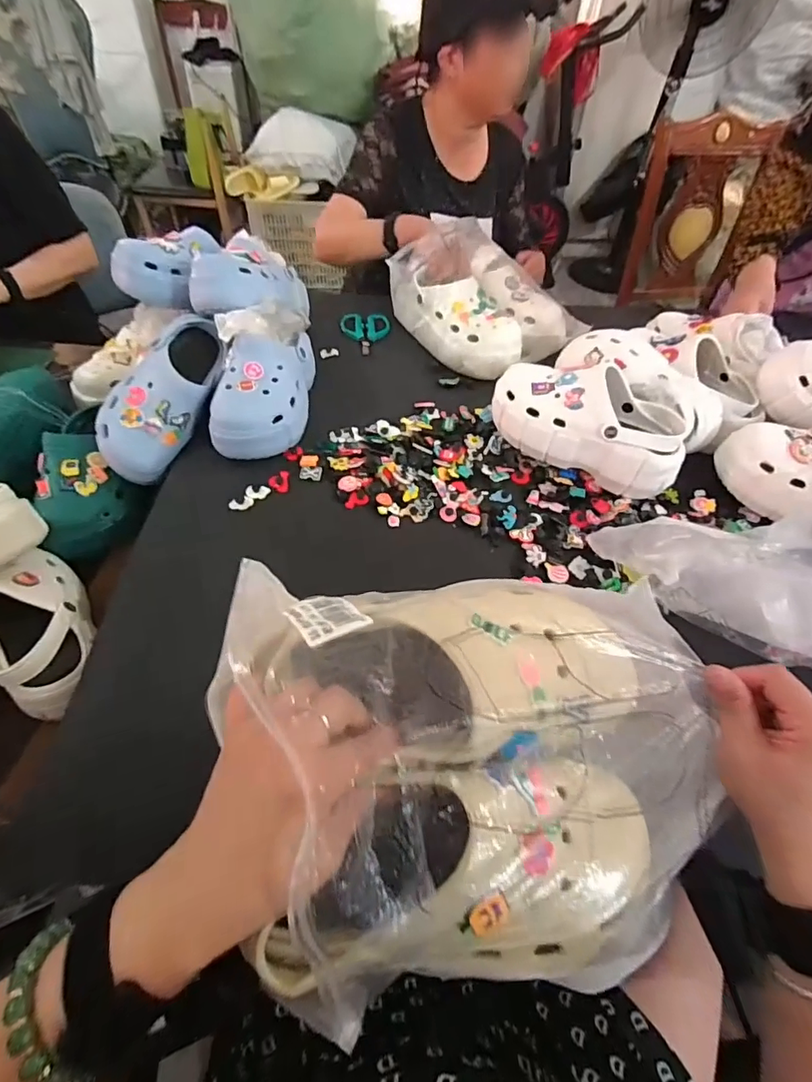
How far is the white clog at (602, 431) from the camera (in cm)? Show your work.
Edge pixels: (498, 380), (684, 461)
Real size ≈ 27.5 cm
Apparent size = √((684 − 498)² + (461 − 380)²) = 203 px
Focal length ≈ 500 px
Depth = focal length × real size / apparent size = 500 × 27.5 / 203 = 67.7 cm
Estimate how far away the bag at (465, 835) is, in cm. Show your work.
Edge pixels: (212, 728), (716, 728)
Real size ≈ 30.5 cm
Apparent size = 716 − 212 = 504 px
Depth = focal length × real size / apparent size = 500 × 30.5 / 504 = 30.3 cm
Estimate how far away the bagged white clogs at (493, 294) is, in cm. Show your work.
Edge pixels: (413, 243), (538, 363)
Real size ≈ 30.3 cm
Apparent size = √((538 − 413)² + (363 − 243)²) = 173 px
Depth = focal length × real size / apparent size = 500 × 30.3 / 173 = 87.6 cm
